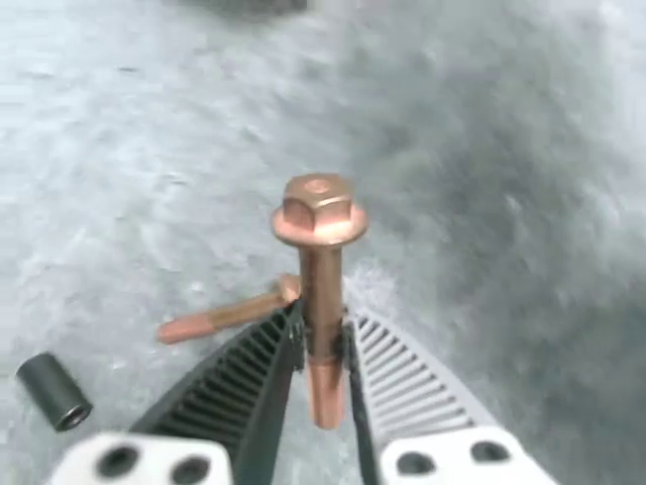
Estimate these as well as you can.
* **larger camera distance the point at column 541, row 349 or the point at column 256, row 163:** the point at column 256, row 163
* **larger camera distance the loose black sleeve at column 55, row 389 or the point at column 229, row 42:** the point at column 229, row 42
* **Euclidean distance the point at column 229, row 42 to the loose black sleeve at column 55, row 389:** 193 millimetres
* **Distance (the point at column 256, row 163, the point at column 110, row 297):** 98 millimetres
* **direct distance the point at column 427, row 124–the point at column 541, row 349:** 109 millimetres
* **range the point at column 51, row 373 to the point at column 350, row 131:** 182 millimetres
